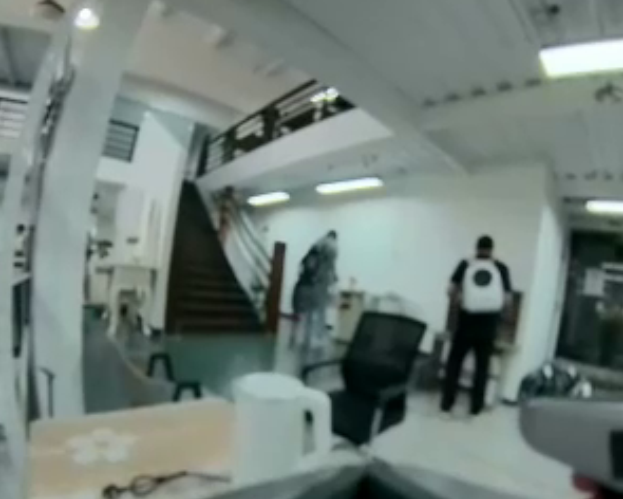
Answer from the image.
- Less than 0.9 metres from the camera: is that where the kettle at 275,426 is?
= yes
- Less than 1.1 metres from the camera: is that where the spot at 106,432 is?
= yes
- Less than 1 metre from the camera: is that where the spot at 556,163 is?
= no
